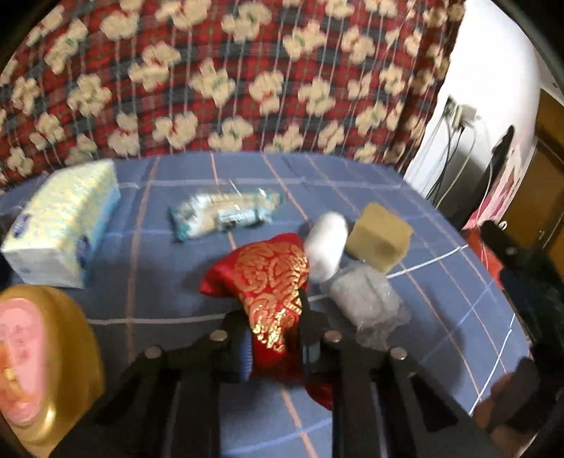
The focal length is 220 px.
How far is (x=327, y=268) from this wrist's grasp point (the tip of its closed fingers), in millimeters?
58

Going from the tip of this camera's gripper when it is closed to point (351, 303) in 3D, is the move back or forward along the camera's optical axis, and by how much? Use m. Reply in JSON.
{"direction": "forward", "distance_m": 0.020}

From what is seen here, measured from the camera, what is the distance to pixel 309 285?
0.177 m

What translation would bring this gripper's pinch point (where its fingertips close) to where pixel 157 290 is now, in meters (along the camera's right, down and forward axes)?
(-0.089, 0.002, 0.011)

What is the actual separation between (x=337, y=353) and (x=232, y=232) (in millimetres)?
158

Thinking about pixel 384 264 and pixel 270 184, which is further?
pixel 270 184

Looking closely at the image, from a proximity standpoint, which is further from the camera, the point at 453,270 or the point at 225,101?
the point at 225,101

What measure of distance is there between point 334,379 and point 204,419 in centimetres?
4.4

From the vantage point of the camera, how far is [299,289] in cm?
10.5

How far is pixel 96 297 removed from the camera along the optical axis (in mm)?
120

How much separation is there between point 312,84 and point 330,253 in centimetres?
31.7

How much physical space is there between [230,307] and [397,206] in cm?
32.9

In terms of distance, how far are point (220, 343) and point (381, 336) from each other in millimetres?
140

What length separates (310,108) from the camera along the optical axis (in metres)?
0.339

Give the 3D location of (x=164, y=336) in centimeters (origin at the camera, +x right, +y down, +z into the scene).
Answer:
(-7.4, 6.3, 11.9)

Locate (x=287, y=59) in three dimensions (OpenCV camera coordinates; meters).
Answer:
(0.018, -0.297, 0.259)

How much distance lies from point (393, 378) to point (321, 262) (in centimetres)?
11.5

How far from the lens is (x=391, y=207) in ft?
1.071

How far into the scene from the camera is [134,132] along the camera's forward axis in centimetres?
25.7

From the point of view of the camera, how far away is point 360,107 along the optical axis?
0.358m

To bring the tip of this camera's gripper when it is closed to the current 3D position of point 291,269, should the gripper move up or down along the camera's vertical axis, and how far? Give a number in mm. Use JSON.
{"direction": "up", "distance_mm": 21}

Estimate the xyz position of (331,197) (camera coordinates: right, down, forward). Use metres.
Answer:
(0.080, -0.063, 0.299)

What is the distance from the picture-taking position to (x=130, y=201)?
206mm

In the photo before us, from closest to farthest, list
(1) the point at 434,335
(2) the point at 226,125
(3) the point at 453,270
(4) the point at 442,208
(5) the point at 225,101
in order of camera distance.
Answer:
(1) the point at 434,335
(3) the point at 453,270
(5) the point at 225,101
(2) the point at 226,125
(4) the point at 442,208

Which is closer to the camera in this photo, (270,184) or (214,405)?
(214,405)

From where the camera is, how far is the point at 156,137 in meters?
0.285

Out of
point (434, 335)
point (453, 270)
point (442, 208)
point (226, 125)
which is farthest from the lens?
point (442, 208)
